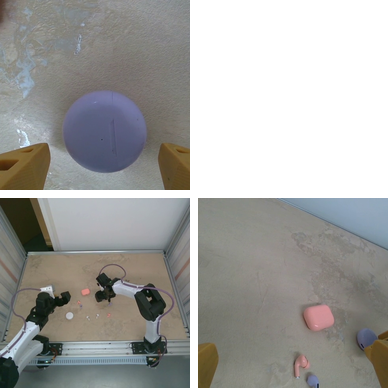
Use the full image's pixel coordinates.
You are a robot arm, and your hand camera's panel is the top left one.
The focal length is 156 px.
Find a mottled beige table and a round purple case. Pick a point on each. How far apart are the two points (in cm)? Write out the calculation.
Mottled beige table: pixel (175, 59), depth ≈ 9.4 cm
Round purple case: pixel (104, 131), depth ≈ 8.4 cm
Offset in the image plane ≈ 5.9 cm
Depth offset = 9.4 - 8.4 = 1.0 cm
Straight-line distance = sqrt(offset in the image plane^2 + depth offset^2) = sqrt(5.9^2 + 1.0^2) = 6.0 cm
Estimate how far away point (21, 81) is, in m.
0.105
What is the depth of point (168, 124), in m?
0.100
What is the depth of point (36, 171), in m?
0.078
